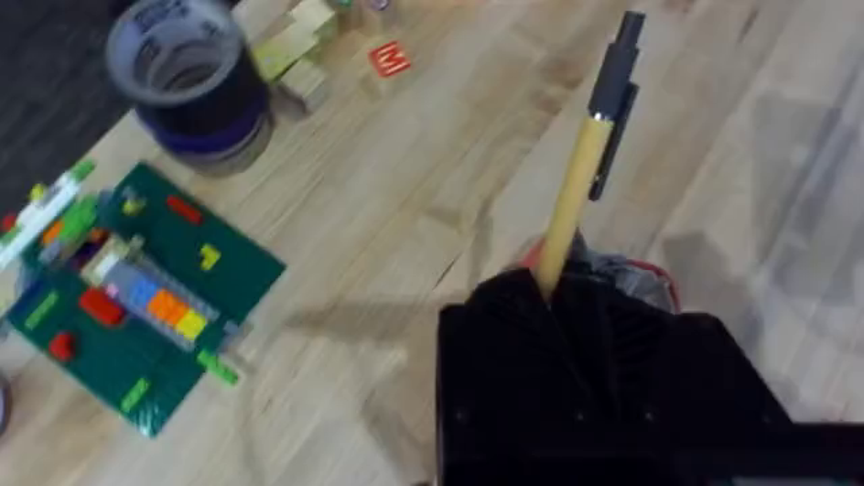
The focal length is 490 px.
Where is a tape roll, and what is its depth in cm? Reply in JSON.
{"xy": [181, 65], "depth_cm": 39.3}
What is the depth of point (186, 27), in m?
0.377
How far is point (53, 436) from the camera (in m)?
0.369
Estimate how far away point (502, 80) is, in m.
0.467
